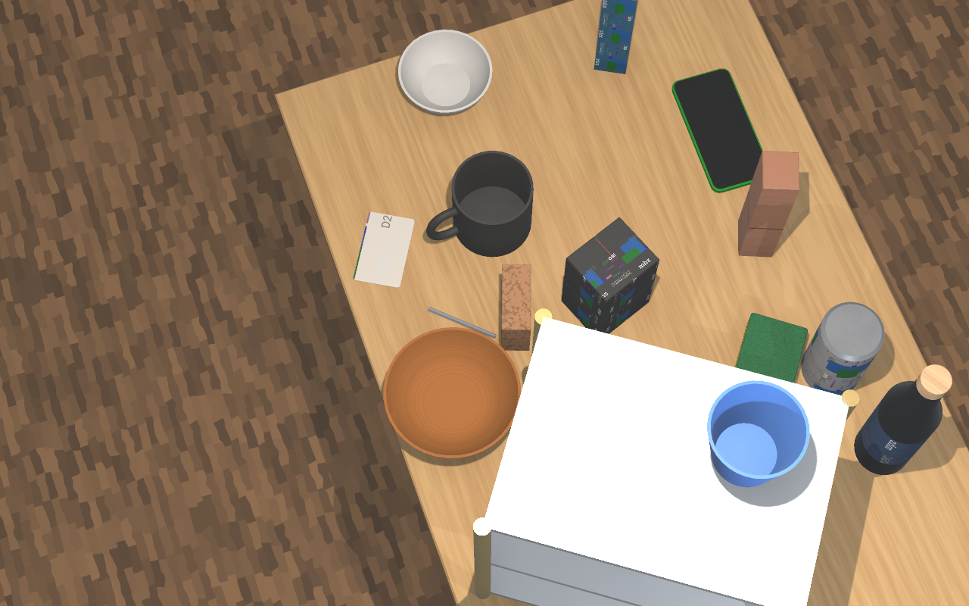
Query: What's the range from the camera to the box seen at (515, 307)? (Unit: feet) Round it. Just the number.
Result: 6
Query: What's the range from the camera to the card seen at (384, 249)? (Unit: feet) Round it. Just the number.
Result: 6
Query: What's the range from the camera to the bowl seen at (452, 392)? (Unit: feet) Round it. Just the number.
Result: 6
Query: What's the range from the camera to the surface at (723, 529)? (Unit: feet) Round it. Just the number.
Result: 5
Query: What's the range from the camera to the surface at (584, 582)? (Unit: feet) Round it. Just the number.
Result: 5
Query: What's the range from the camera to the surface at (928, 435)? (Unit: feet) Round it. Just the number.
Result: 5
Query: the depth at the surface at (411, 459)? (Unit: feet) Round it. Just the number.
Result: 6
Query: does the surface at (680, 530) sit further than 6.4 feet away from the lens
Result: No
